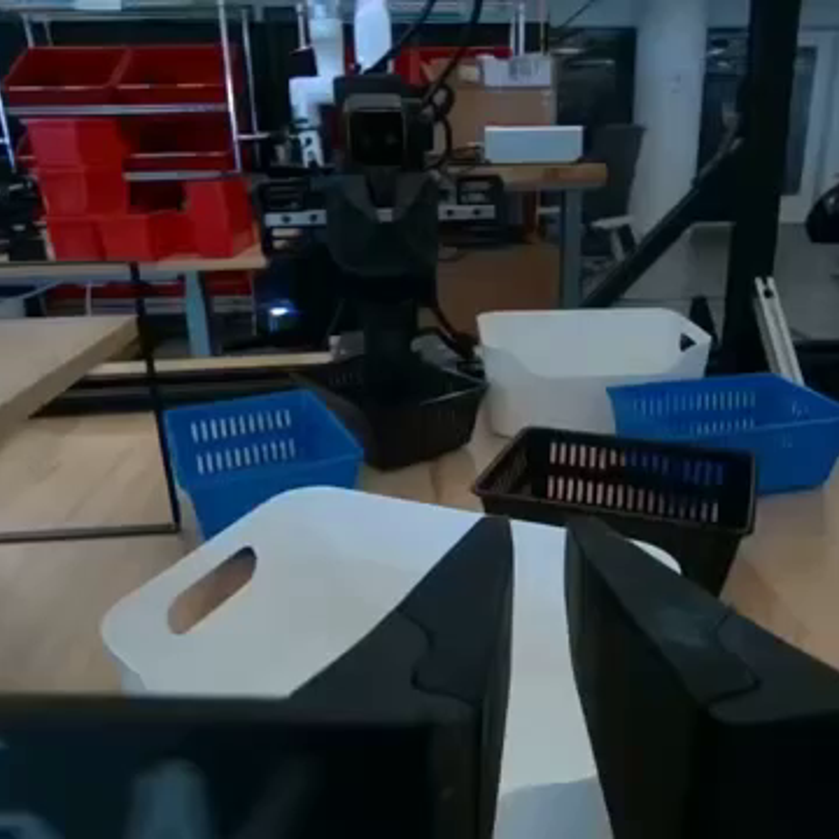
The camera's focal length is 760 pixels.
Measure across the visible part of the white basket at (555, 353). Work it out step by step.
True size ≈ 18.4 cm
Edge pixels: (489, 374), (706, 368)
Apparent size = √((706 − 489)² + (374 − 368)²) = 217 px
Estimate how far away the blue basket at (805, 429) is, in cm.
54.5
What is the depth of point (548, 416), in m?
0.63
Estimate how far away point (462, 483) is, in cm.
56.6
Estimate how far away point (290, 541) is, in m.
0.35
